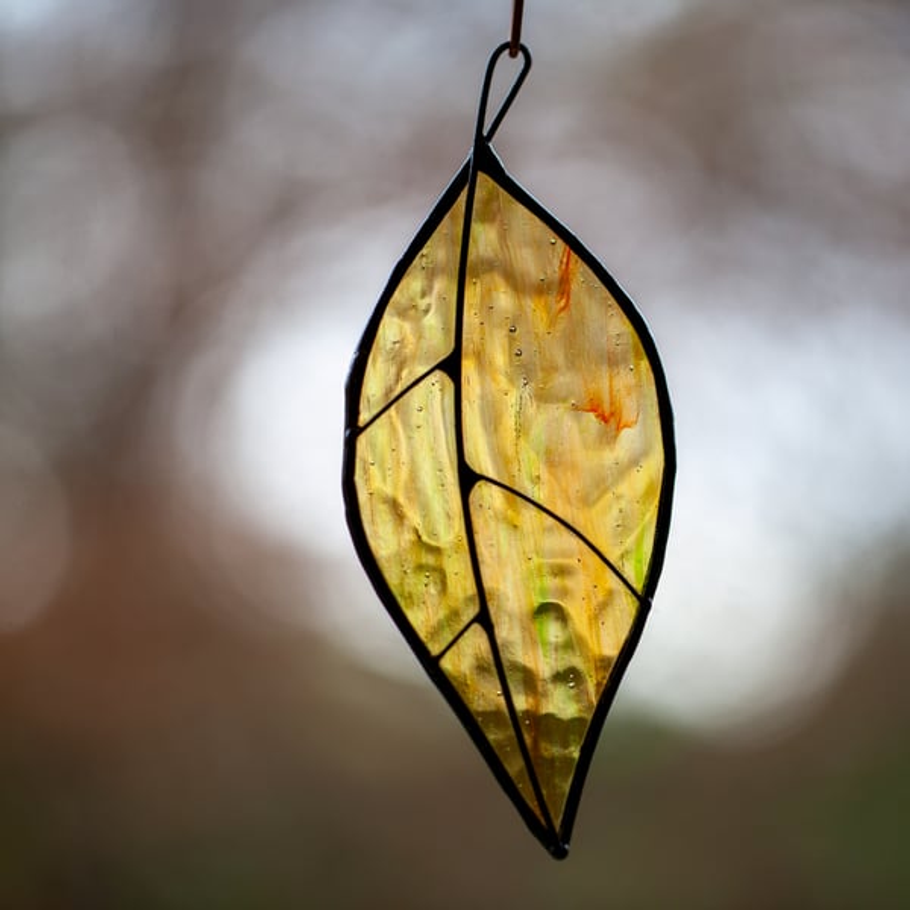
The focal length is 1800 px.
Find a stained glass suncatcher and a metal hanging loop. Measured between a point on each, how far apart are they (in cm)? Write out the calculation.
Stained glass suncatcher: pixel (508, 475), depth: about 27.5 cm
Metal hanging loop: pixel (508, 96), depth: about 28.5 cm
Offset across the image: about 6.0 cm
Depth offset = 28.5 - 27.5 = 1.0 cm
Distance = sqrt(offset across the image^2 + depth offset^2) = sqrt(6.0^2 + 1.0^2) = 6.1 cm
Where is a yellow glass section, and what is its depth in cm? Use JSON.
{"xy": [557, 382], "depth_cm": 27.6}
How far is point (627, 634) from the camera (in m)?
0.273
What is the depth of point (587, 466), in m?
0.275
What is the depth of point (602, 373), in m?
0.276
